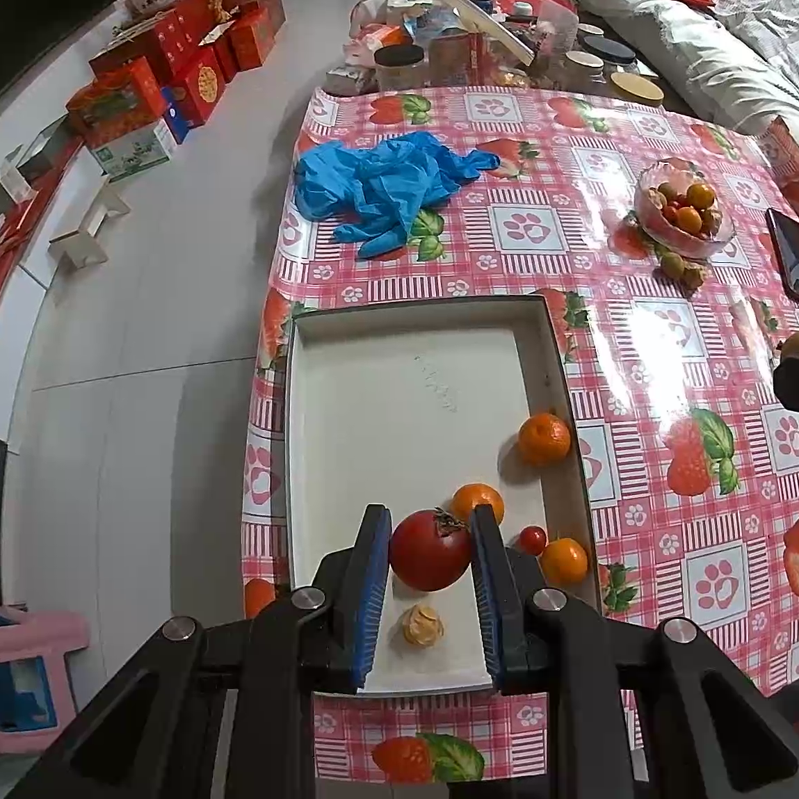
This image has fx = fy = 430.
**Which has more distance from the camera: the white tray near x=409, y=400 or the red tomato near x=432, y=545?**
white tray

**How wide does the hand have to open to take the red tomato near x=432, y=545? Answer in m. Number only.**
0.022

